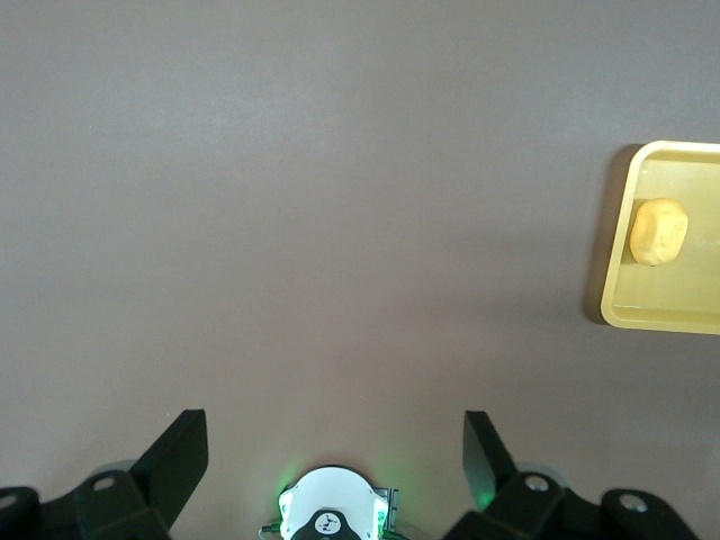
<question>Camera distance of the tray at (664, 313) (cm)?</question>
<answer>approximately 63.3 cm</answer>
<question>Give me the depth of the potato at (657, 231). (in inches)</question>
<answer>approximately 22.5 in</answer>
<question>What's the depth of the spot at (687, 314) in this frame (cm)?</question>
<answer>approximately 63.2 cm</answer>
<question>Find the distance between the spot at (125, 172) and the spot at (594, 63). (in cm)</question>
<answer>approximately 66.5 cm</answer>
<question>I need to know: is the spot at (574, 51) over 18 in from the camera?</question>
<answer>yes</answer>
